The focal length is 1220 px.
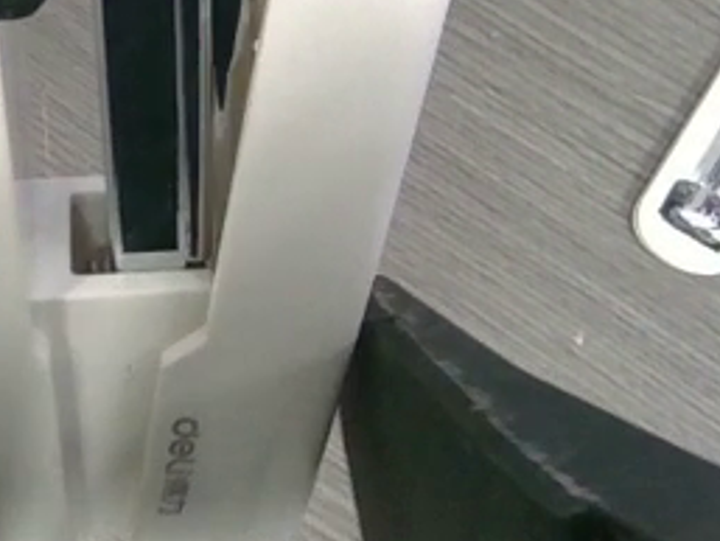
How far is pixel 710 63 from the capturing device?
363 millimetres

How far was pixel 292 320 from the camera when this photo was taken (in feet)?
0.399

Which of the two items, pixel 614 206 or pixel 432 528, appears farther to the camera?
pixel 614 206

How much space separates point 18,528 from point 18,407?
0.020 m

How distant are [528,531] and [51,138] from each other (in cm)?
27.7

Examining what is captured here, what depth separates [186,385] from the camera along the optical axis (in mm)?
123

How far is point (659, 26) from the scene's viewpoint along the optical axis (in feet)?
1.186

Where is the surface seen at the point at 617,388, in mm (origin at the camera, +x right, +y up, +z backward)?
(68, -31, -360)

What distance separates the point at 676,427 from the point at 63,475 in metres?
0.259

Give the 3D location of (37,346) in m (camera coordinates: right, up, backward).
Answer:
(-0.032, -0.008, -0.118)

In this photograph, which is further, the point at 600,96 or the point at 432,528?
the point at 600,96

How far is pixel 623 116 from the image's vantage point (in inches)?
14.18

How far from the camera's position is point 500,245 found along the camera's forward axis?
356 millimetres

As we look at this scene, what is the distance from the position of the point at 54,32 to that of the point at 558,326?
16.5 centimetres

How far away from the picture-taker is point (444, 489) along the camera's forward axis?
0.109 metres

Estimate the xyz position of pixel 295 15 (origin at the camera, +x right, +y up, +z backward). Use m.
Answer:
(-0.005, 0.021, -0.100)

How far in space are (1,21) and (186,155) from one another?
25 millimetres

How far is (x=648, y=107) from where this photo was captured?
0.361 meters

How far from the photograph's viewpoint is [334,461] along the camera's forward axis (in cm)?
34.9

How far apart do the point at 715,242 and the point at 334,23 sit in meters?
0.269
